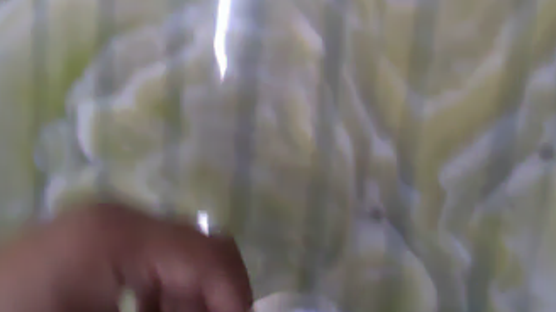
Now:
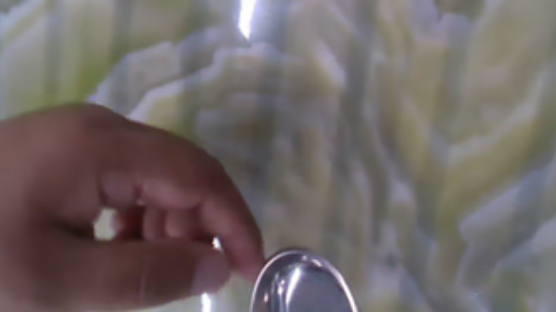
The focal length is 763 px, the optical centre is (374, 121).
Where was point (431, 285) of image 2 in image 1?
[416, 238]
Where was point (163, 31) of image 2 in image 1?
[147, 15]
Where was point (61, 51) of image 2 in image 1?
[48, 43]
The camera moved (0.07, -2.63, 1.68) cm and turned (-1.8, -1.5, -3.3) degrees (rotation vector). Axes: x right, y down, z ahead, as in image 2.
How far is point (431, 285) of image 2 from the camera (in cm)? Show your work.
Same point in image 1: (416, 238)
Lens distortion: small
Without the rotation = (416, 238) rotated by (1.8, 1.5, 3.3) degrees = (430, 217)
Shift in y = 217 - 285 = -68 px
Pixels from centre = 217 - 121 = 96 px
Depth = (focal length * move down - pixels from centre * move ahead) / shift = (763 * (-2.63) - 96 * 1.68) / (-68) = (-2006.69 - 161.28) / (-68) = -2167.97 / (-68) = 31.9 cm
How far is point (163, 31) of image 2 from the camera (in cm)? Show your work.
Same point in image 1: (147, 15)
Lens distortion: small
Without the rotation = (147, 15) rotated by (1.8, 1.5, 3.3) degrees = (175, -21)
Shift in y = -21 - 31 = -52 px
Pixels from centre = -21 - 121 = -142 px
Depth = (focal length * move down - pixels from centre * move ahead) / shift = (763 * (-2.63) - (-142) * 1.68) / (-52) = (-2006.69 - (-238.56)) / (-52) = -1768.13 / (-52) = 34.0 cm
